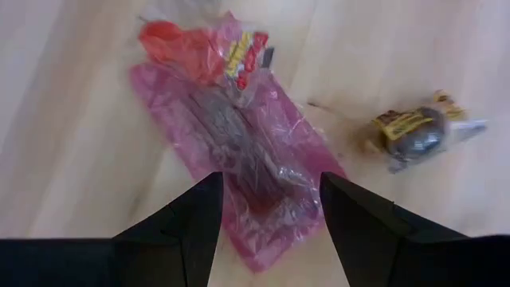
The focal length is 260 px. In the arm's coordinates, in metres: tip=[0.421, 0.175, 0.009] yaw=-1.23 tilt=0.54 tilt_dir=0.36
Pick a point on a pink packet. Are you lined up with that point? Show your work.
Pink packet: pixel (240, 151)
Where the gripper would land: (276, 187)
Offset right in the picture: about -0.017 m
Offset up in the picture: about 0.017 m
Picture right, in the arm's axes = (cos(yaw), sin(yaw)) = (cos(-1.23), sin(-1.23)) = (0.334, -0.942)
Picture up, in the arm's axes = (-sin(yaw), cos(yaw)) = (0.942, 0.334)
Move = offset right * picture right + offset up * picture up = -0.017 * (0.334, -0.942) + 0.017 * (0.942, 0.334) = (0.010, 0.022) m
New position = tip + move = (0.421, 0.175) + (0.010, 0.022) = (0.431, 0.197) m
Distance to move = sqrt(0.010^2 + 0.022^2) = 0.024 m
Lined up (within 0.02 m)? 0.024 >= 0.02, so no
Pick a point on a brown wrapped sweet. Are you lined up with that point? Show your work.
Brown wrapped sweet: pixel (418, 131)
Where the gripper would land: (276, 187)
Offset right in the picture: about 0.059 m
Offset up in the picture: about 0.024 m
Picture right, in the arm's axes = (cos(yaw), sin(yaw)) = (cos(-1.23), sin(-1.23)) = (0.334, -0.942)
Picture up, in the arm's axes = (-sin(yaw), cos(yaw)) = (0.942, 0.334)
Move = offset right * picture right + offset up * picture up = 0.059 * (0.334, -0.942) + 0.024 * (0.942, 0.334) = (0.042, -0.048) m
New position = tip + move = (0.421, 0.175) + (0.042, -0.048) = (0.463, 0.127) m
Distance to move = sqrt(0.042^2 + (-0.048)^2) = 0.064 m
Lined up (within 0.02 m)? 0.064 >= 0.02, so no
